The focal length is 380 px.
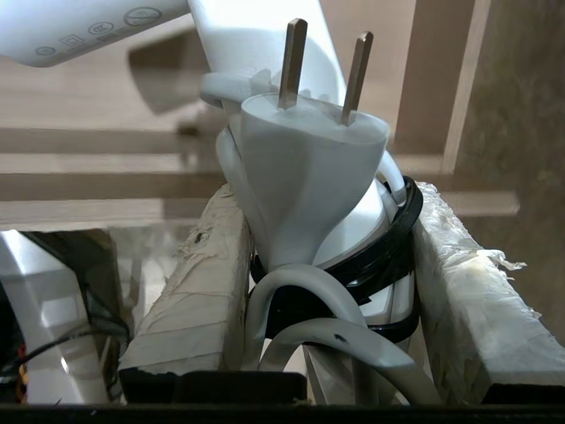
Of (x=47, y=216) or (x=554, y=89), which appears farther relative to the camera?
(x=554, y=89)

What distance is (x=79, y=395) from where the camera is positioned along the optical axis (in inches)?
23.00

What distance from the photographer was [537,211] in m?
0.45

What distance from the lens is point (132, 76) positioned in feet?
1.45

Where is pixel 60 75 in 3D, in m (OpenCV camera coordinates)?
(-0.245, -0.150, 0.425)

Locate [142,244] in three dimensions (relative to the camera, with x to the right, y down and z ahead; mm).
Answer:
(-285, 65, 778)

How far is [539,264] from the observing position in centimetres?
44.7

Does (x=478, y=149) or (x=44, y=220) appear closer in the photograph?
(x=44, y=220)

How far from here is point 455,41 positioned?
0.40 m

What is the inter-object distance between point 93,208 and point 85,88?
0.647ft

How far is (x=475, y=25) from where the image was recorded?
0.38 metres

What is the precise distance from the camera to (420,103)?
46.2 centimetres

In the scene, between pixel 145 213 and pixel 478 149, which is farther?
pixel 478 149

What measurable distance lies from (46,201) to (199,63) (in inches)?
9.20

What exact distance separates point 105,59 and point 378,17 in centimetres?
32.8

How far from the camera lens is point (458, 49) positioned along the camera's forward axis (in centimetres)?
39.5

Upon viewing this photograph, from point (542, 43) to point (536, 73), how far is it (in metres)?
0.03
